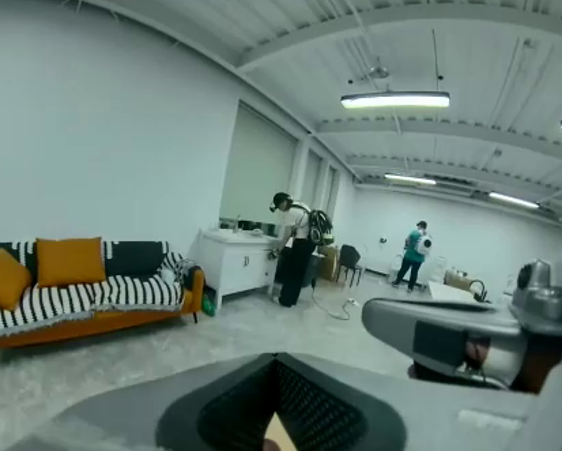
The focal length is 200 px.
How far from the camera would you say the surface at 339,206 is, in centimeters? 509.3cm
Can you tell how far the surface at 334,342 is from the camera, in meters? 1.744m
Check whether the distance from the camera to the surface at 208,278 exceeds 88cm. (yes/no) yes
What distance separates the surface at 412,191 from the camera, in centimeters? 456.2cm
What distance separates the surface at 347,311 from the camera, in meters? 2.547m
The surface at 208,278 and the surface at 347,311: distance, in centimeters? 183.6cm
